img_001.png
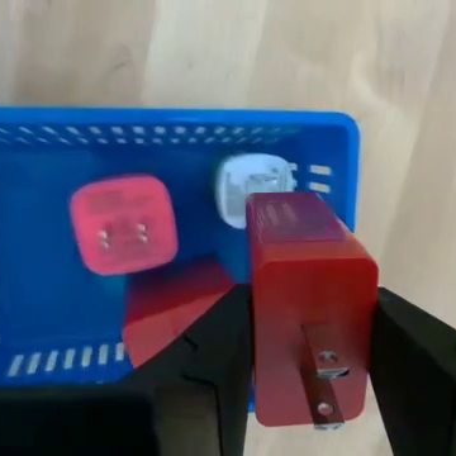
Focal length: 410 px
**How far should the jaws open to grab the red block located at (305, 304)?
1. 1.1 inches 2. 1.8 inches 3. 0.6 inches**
1.

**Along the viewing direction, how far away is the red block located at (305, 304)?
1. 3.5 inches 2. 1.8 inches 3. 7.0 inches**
1.

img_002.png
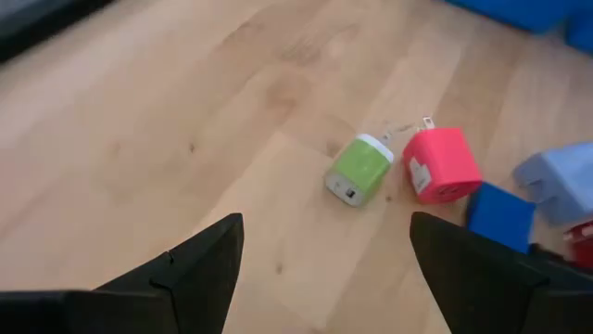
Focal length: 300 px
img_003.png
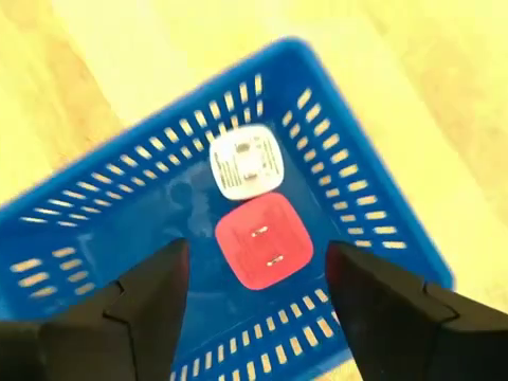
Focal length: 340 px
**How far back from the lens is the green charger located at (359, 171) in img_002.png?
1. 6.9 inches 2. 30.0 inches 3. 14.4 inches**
1.

